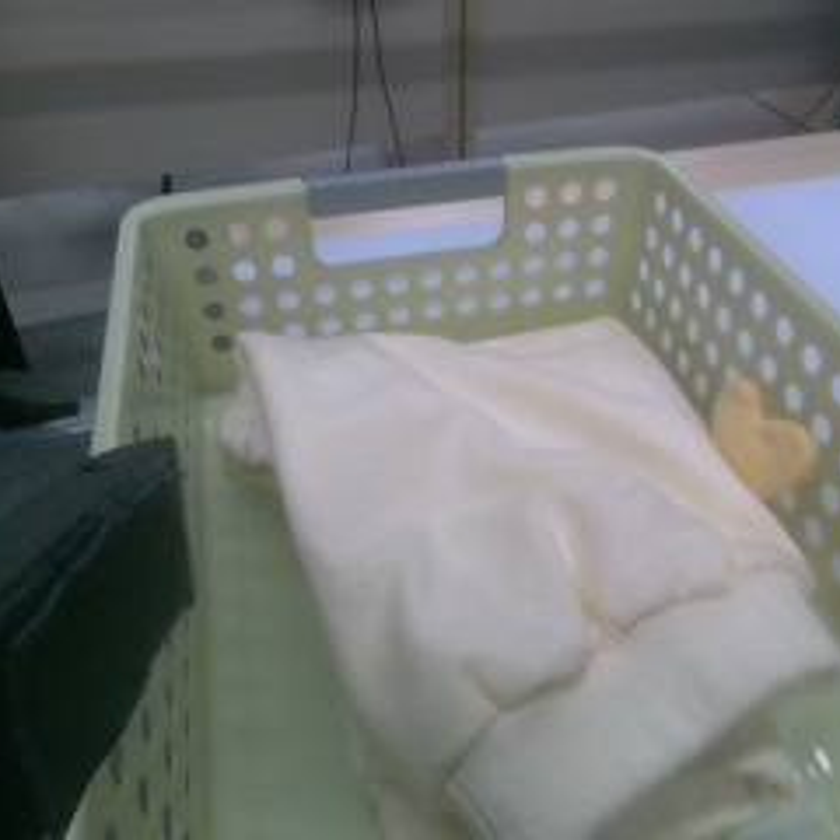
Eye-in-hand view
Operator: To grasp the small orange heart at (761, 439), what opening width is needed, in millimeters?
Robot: approx. 21mm
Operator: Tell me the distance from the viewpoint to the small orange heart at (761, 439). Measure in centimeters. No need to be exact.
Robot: approx. 24cm
